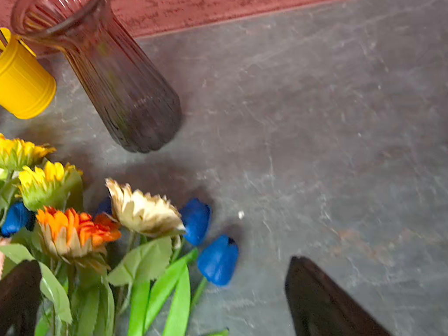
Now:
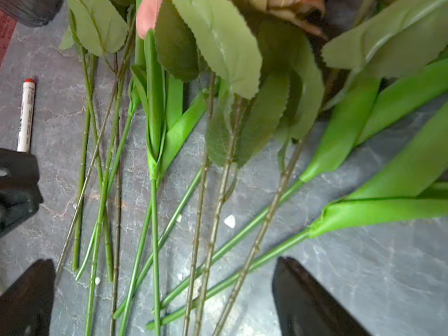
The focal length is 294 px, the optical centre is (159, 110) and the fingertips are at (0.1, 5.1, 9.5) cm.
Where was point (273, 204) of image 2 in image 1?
out of view
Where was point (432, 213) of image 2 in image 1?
out of view
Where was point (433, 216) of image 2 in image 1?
out of view
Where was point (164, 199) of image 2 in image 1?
out of view
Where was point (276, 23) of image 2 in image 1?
[79, 266]
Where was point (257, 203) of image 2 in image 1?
out of view
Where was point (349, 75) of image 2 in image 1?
[128, 287]
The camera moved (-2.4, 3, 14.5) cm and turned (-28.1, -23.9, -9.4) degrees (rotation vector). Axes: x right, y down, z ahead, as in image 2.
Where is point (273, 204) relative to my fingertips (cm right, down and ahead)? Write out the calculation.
Match in image 1: out of view, so can't triangulate
Estimated depth ≈ 19.7 cm
Right of the camera ≈ 7.7 cm
Down from the camera ≈ 5.9 cm
Offset = (right, down, depth) − fingertips = (7.7, 5.9, 19.7) − (0.1, 5.1, 9.5) = (7.6, 0.8, 10.2) cm
Is that point where the fingertips would close? no
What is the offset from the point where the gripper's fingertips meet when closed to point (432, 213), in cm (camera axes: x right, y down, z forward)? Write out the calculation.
Match in image 1: out of view, so can't triangulate
Estimated depth ≈ 15.5 cm
Right of the camera ≈ 14.5 cm
Down from the camera ≈ 5.1 cm
Offset = (right, down, depth) − fingertips = (14.5, 5.1, 15.5) − (0.1, 5.1, 9.5) = (14.4, 0.0, 6.0) cm
Is that point where the fingertips would close? no
